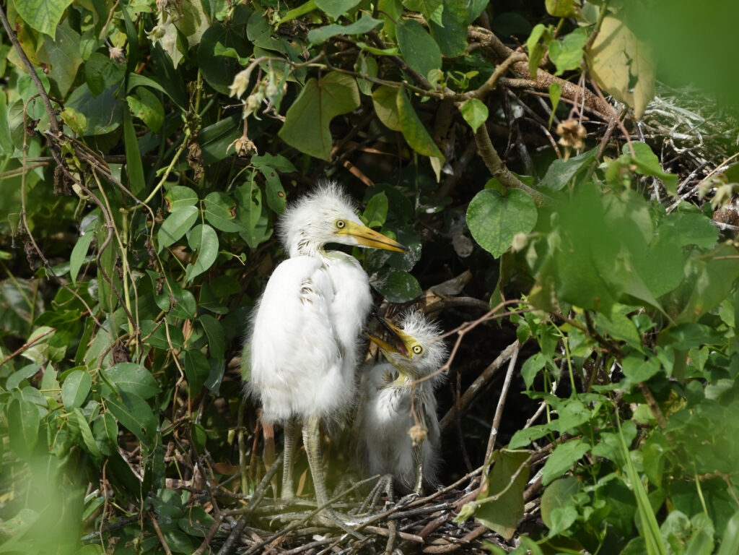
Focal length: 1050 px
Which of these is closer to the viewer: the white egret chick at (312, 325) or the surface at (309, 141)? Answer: surface at (309, 141)
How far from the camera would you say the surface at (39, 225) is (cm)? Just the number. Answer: 150.1
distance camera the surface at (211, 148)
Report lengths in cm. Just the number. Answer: 125.0
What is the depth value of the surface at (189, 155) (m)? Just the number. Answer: 1.241
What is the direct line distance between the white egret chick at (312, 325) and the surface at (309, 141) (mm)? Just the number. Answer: 302
